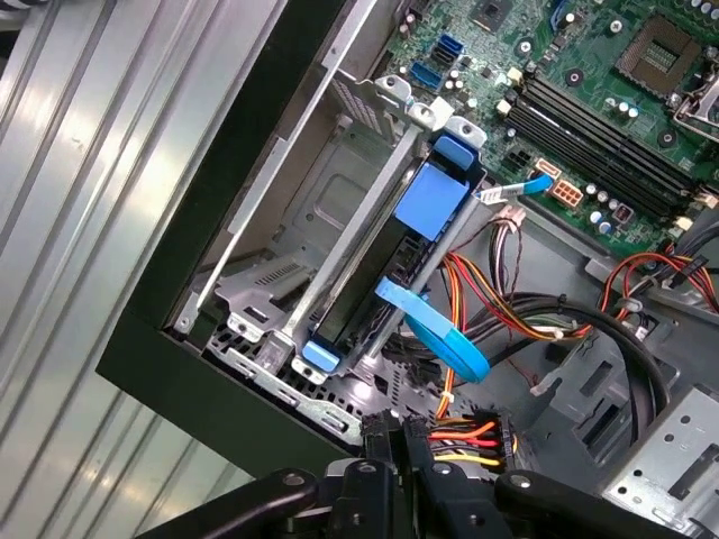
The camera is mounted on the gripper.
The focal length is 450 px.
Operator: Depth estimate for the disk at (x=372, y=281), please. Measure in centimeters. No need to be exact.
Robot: About 20cm from the camera.
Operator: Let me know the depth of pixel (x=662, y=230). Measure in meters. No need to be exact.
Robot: I'd say 0.31m.
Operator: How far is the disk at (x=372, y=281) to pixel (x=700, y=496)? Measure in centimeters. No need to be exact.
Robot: My estimate is 17cm.
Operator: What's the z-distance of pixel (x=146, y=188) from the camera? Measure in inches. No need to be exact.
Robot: Looks like 14in.
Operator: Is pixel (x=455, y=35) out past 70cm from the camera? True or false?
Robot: False.
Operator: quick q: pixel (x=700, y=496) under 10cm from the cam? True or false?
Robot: False.
